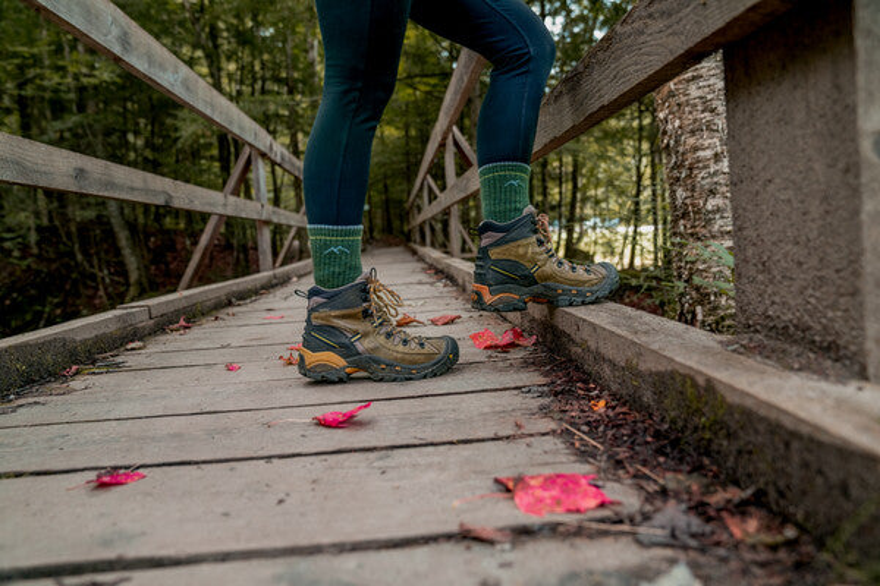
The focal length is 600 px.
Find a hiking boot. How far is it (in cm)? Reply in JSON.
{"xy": [367, 337], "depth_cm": 119.3}
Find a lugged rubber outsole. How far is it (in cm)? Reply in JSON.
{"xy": [383, 368], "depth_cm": 118.5}
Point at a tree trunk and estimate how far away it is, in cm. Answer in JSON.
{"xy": [697, 191], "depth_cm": 184.1}
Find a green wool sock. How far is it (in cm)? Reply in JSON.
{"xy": [336, 254], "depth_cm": 118.6}
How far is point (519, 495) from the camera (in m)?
0.747
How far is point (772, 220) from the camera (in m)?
0.783
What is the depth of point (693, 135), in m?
1.843
